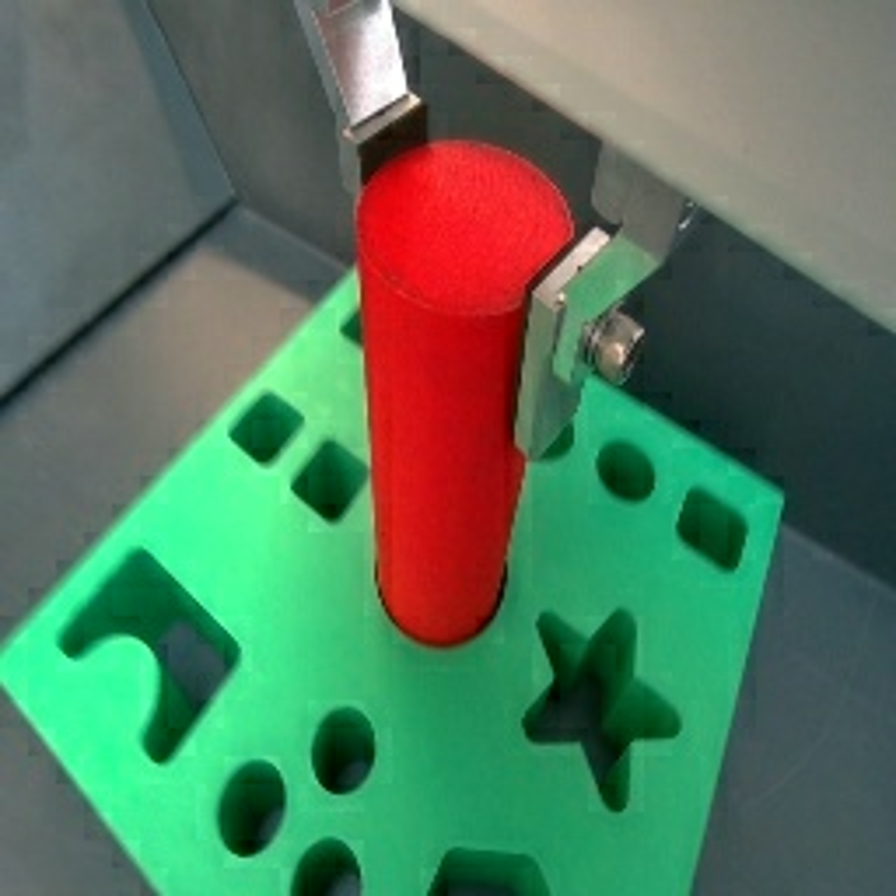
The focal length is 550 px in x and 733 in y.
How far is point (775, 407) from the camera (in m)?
0.28
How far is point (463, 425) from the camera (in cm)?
13.1
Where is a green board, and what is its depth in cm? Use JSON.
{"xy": [638, 568], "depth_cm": 22.2}
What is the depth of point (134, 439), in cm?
31.0
